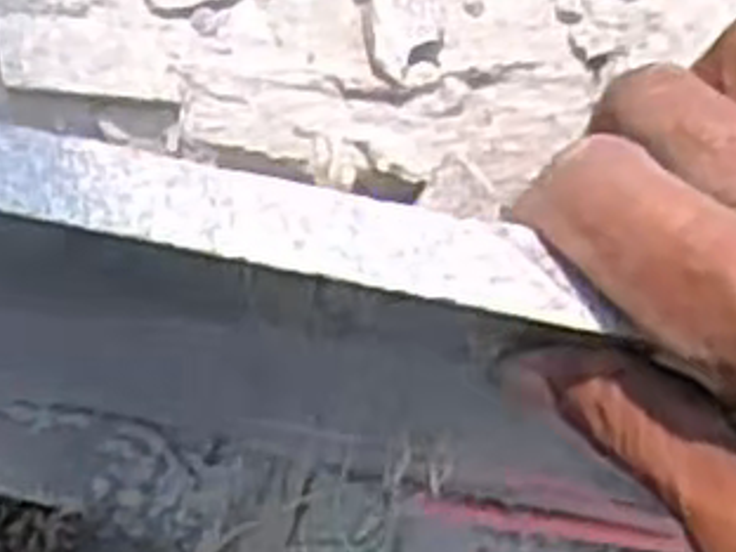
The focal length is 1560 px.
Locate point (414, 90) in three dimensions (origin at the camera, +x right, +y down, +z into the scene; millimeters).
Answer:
(10, -43, 369)

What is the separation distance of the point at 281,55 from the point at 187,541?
789mm

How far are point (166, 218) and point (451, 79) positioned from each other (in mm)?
103

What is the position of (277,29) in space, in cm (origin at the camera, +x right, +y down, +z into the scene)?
(-2.1, -5.8, 36.7)

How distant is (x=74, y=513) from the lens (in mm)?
1101

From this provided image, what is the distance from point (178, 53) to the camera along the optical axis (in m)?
0.36

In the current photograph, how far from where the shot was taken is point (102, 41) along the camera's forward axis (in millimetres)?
349

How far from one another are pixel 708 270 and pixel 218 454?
860 millimetres

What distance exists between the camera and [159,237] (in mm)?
290

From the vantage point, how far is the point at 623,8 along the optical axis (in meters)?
0.38

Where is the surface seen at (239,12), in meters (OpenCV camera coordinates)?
(-0.030, -0.062, 0.366)

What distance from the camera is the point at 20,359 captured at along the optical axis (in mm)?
1089

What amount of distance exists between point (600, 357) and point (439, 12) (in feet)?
0.33

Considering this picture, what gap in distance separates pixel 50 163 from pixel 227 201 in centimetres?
3.4

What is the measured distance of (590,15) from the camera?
37.9 centimetres

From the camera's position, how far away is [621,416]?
1.027 ft

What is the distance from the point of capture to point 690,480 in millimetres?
300
